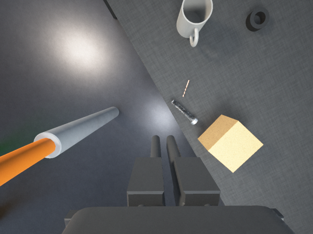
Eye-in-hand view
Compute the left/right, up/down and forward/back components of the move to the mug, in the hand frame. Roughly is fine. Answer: Roughly 4 inches right, 11 inches up and 11 inches forward.
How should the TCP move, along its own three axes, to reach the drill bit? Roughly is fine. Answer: 3 inches right, 3 inches up and 11 inches forward in the gripper frame.
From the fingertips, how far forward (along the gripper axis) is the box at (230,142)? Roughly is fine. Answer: Roughly 7 inches.
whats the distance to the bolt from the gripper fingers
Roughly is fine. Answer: 10 inches, roughly.
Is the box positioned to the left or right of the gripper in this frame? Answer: It's right for the box.
